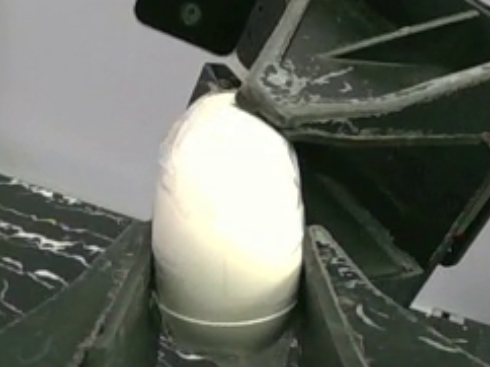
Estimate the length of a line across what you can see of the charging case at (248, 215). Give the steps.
Actual span ≈ 2.5 cm
Endpoints: (152, 215), (304, 215)
Apparent span = 304 - 152 = 152 px
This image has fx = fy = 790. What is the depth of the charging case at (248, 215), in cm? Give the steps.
Depth = focal length × actual span / apparent span = 790 × 2.5 / 152 = 13.0 cm
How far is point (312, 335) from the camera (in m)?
0.10
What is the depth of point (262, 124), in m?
0.14
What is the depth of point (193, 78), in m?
0.92
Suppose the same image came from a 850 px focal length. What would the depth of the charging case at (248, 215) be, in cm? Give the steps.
Depth = focal length × actual span / apparent span = 850 × 2.5 / 152 = 14.0 cm
